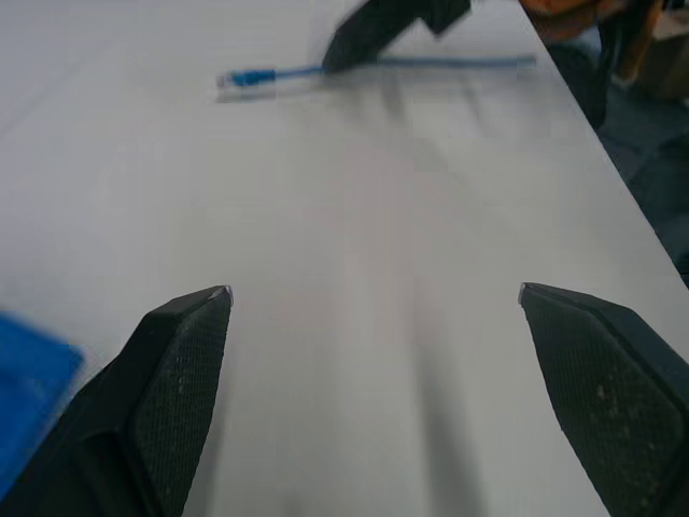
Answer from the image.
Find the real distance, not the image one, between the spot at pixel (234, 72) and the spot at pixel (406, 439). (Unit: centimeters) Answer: roughly 26.4 cm
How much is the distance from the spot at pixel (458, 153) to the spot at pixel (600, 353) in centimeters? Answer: roughly 20.2 cm
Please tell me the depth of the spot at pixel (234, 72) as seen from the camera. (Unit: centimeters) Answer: roughly 29.6 cm
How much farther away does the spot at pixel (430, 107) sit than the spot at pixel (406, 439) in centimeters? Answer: roughly 13.5 cm
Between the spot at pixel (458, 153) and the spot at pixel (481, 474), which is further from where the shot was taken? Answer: the spot at pixel (458, 153)
